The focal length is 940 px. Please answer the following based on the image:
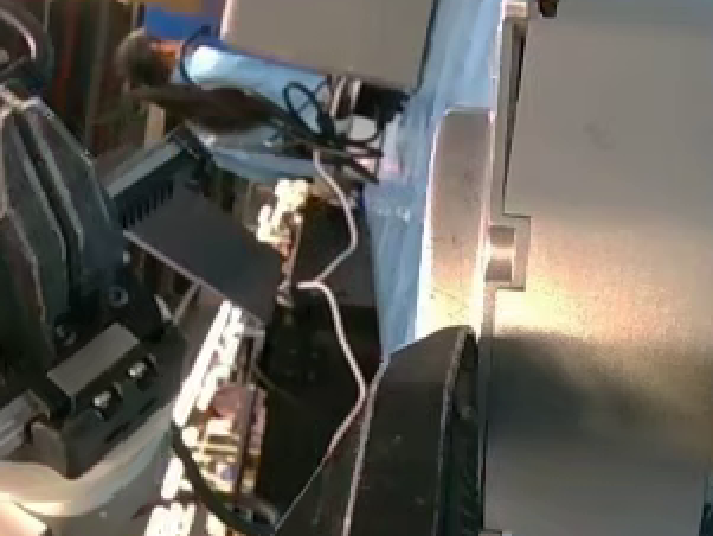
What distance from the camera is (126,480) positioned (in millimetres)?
269

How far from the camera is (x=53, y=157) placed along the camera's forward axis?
0.678ft

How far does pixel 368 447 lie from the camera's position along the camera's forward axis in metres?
0.076

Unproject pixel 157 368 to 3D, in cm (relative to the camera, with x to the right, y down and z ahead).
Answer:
(-4.3, 2.3, 21.7)

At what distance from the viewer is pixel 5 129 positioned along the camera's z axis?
201 millimetres

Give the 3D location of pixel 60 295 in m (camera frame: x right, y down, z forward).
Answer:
(-0.061, 0.006, 0.207)

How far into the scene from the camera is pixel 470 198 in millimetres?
115

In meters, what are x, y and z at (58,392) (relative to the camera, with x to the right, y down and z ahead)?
(-0.061, 0.026, 0.203)

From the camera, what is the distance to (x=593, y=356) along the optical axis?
0.092m

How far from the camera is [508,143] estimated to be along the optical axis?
10.0 centimetres

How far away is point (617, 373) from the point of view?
0.302 ft

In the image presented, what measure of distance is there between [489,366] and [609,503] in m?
0.020

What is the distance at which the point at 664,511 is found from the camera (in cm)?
9.6
